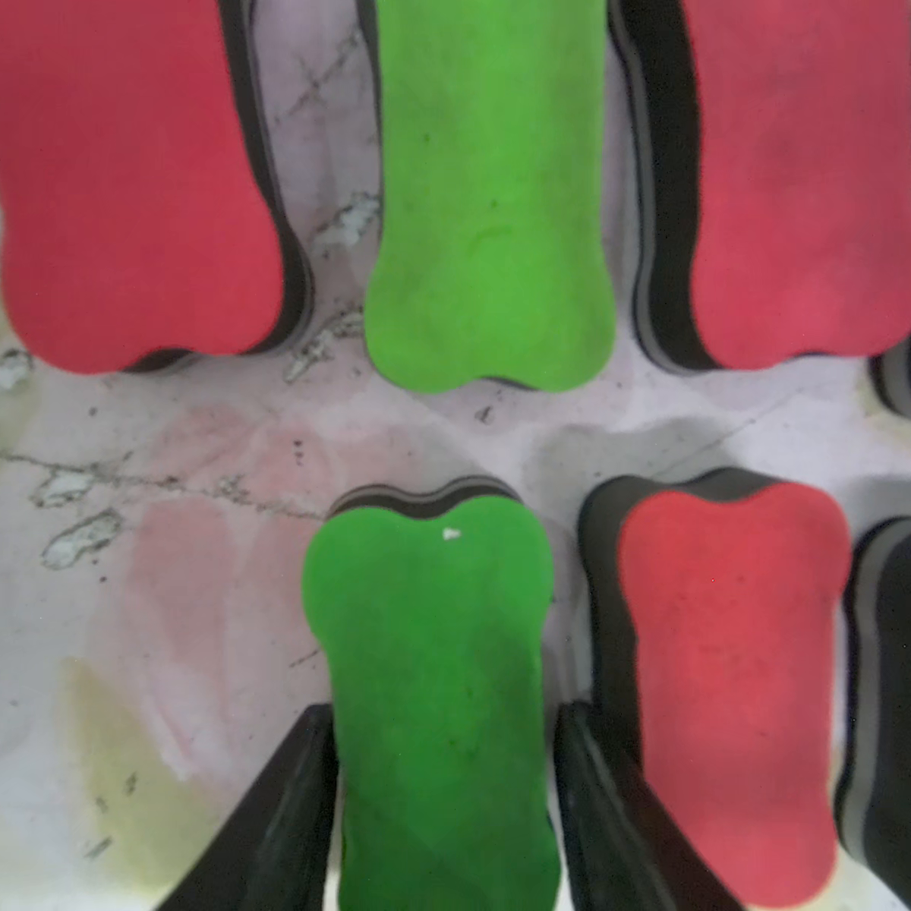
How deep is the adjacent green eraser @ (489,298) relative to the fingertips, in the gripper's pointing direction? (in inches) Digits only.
0.4
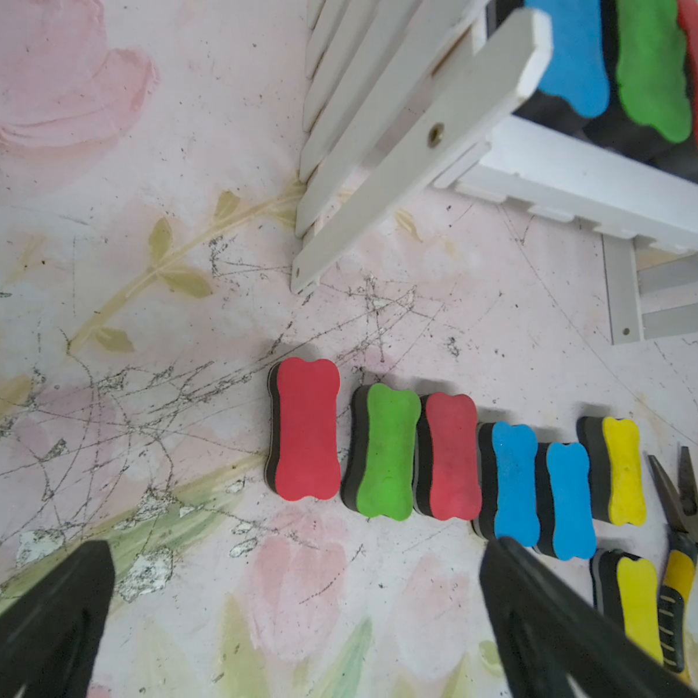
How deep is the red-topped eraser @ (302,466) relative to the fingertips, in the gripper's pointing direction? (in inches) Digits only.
3.8
